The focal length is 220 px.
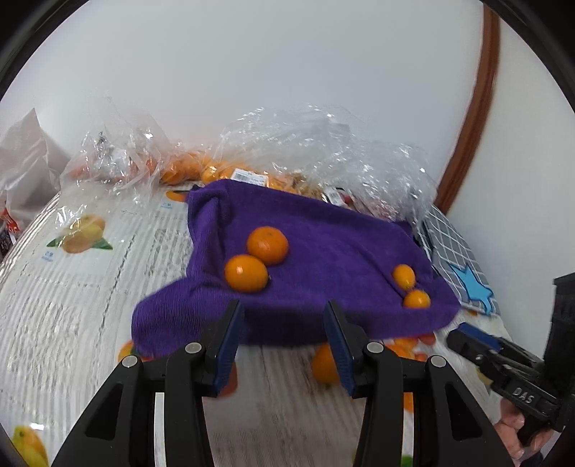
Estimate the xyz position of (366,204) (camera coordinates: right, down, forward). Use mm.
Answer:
(164, -89, 410)

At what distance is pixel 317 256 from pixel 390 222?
197 mm

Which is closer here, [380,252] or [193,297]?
[193,297]

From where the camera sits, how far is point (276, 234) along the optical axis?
8.77 inches

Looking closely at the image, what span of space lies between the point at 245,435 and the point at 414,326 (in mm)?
196

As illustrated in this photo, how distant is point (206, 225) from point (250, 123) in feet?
0.83

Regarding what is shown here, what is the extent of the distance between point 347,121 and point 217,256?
43.2 centimetres

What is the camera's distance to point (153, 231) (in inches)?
8.51

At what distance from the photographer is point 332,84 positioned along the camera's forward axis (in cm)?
36.9

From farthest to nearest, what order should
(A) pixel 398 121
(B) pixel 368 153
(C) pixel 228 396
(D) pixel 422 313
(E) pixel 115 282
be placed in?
(A) pixel 398 121
(B) pixel 368 153
(D) pixel 422 313
(E) pixel 115 282
(C) pixel 228 396

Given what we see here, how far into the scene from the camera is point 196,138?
371 mm

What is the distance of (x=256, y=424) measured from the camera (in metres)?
0.11

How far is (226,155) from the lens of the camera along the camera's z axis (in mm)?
347

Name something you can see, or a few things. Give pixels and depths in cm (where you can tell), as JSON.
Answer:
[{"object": "white wall", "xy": [287, 64], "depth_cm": 32.6}, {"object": "mandarin", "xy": [267, 245], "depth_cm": 21.4}, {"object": "table", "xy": [72, 287]}, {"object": "orange", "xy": [246, 272], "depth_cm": 17.7}, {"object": "purple towel", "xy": [323, 251], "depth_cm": 28.6}]

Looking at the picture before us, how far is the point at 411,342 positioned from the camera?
0.20 metres

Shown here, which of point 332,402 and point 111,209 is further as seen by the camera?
point 111,209

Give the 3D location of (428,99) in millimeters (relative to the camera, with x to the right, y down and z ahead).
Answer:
(410, -424, 415)

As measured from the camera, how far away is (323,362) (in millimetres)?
137
